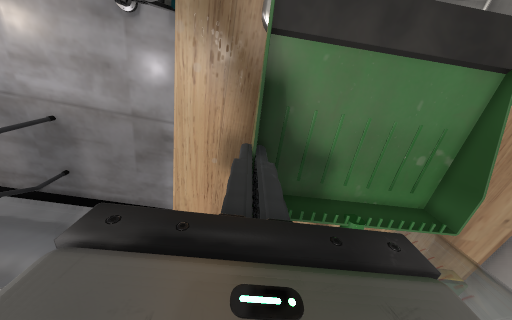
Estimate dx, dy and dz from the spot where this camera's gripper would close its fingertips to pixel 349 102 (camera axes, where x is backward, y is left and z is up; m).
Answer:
(0.013, -0.101, 0.053)

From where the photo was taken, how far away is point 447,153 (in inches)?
8.74

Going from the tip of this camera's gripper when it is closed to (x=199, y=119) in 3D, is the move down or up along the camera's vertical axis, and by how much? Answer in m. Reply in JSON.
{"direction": "up", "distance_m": 0.047}

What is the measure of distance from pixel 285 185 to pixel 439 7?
0.220 metres

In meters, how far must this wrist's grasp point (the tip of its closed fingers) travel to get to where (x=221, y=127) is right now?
0.072

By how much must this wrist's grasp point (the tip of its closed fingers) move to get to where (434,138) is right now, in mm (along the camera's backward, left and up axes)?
(-6, -207, 18)

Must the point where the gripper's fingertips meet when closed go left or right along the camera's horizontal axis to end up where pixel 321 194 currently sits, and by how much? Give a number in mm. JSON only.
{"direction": "right", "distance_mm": 88}

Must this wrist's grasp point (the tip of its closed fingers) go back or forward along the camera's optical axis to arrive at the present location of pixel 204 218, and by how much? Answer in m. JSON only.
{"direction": "back", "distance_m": 0.134}

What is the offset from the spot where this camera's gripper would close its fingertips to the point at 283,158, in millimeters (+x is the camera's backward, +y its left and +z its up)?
(-11, -36, -4)

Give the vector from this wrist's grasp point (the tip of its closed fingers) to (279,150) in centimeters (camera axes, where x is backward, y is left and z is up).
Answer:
(-0.6, -3.1, 0.5)

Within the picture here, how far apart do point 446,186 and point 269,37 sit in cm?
26.9

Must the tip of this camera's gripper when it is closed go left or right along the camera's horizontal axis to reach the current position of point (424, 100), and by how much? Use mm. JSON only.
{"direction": "right", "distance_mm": 180}

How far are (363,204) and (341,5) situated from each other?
218mm

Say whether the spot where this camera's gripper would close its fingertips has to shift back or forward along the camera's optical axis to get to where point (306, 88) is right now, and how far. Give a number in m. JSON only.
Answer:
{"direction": "back", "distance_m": 0.019}

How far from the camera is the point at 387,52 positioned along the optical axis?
0.581 feet

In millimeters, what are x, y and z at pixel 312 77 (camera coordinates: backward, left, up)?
(-185, -55, 81)

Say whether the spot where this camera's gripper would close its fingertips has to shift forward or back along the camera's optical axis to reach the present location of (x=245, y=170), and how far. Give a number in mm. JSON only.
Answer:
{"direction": "back", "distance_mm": 67}

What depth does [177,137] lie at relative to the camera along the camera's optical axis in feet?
0.847

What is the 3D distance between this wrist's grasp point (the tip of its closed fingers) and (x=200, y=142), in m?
0.092

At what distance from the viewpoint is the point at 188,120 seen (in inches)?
9.79
